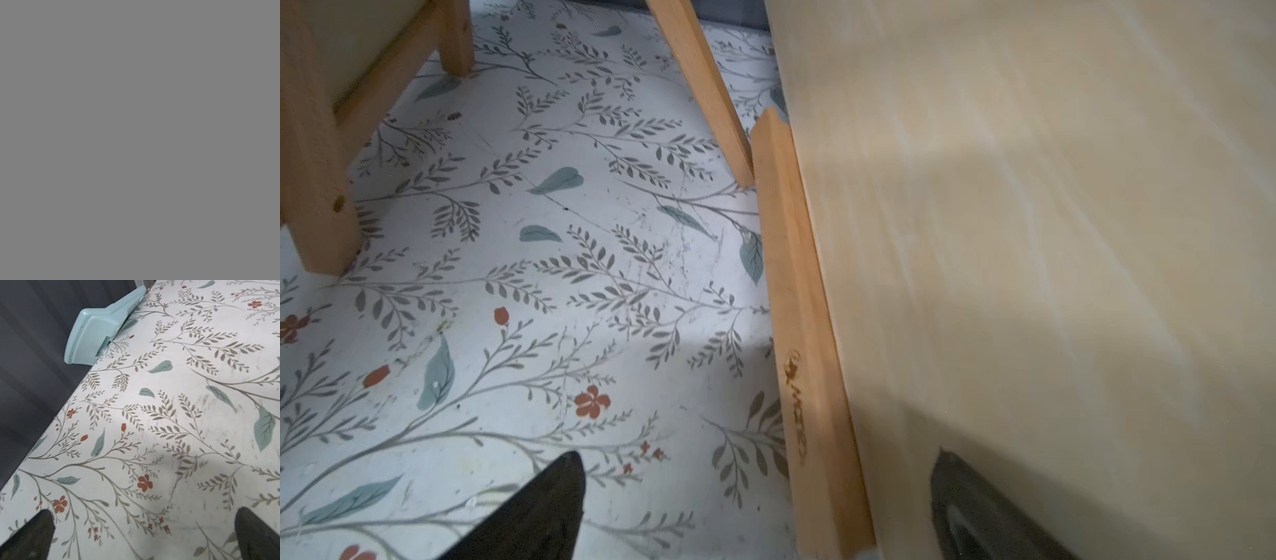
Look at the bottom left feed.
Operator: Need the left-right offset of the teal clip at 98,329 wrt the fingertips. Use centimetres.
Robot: 6.1 left
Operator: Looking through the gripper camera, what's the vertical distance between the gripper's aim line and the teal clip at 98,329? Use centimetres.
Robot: 6.6 up
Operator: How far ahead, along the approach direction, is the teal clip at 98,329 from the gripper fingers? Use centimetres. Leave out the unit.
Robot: 22.0
